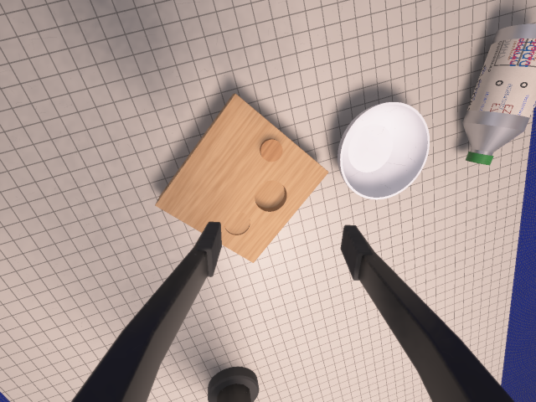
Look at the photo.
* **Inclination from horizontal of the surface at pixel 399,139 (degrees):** 37
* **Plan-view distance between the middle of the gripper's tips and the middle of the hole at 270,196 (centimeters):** 4.0
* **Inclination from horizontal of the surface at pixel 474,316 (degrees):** 0
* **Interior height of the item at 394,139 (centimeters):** 3.7
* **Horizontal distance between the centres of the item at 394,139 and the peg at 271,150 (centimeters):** 15.0
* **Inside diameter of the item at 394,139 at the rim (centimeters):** 11.9
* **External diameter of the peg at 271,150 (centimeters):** 2.6
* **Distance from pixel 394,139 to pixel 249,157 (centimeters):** 21.3
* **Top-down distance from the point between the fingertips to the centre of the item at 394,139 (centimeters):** 17.6
